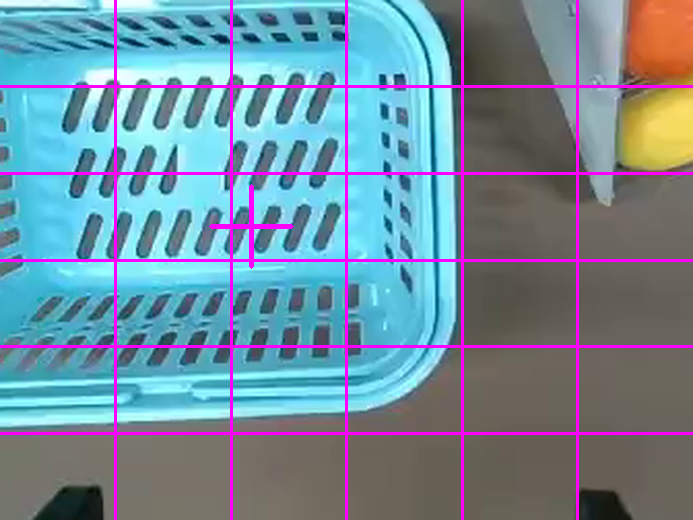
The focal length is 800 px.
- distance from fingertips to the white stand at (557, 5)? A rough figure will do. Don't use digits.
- Four hundred six millimetres
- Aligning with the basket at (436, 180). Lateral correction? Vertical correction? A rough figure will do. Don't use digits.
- Right: twenty-nine millimetres, up: forty-nine millimetres
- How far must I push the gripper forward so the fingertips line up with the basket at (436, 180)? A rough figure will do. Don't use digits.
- Two hundred sixty-nine millimetres
